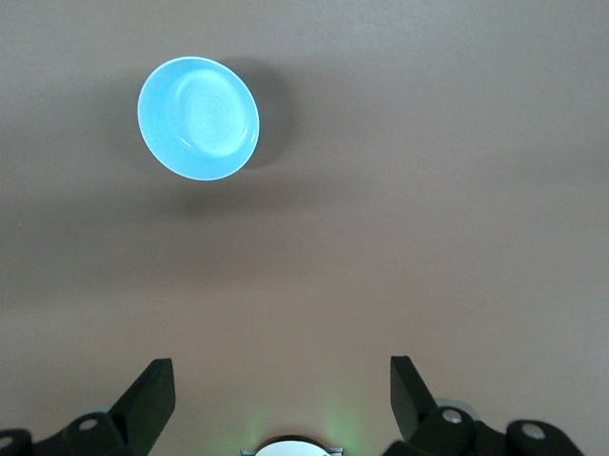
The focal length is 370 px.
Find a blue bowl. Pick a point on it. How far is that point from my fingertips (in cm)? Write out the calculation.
Where the fingertips would meet: at (282, 363), depth ≈ 16.4 cm
Blue bowl: at (198, 118), depth ≈ 40.2 cm
Forward = object depth - fingertip depth = 40.2 - 16.4 = 23.8 cm
Right of the fingertips ≈ -10.8 cm
Down from the fingertips ≈ -18.2 cm
Straight-line distance = √(forward² + right² + down²) = √(23.8² + (-10.8)² + (-18.2)²) = 31.8 cm
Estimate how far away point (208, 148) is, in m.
0.417
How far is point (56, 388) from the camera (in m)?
0.597
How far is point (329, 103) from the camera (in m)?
0.395
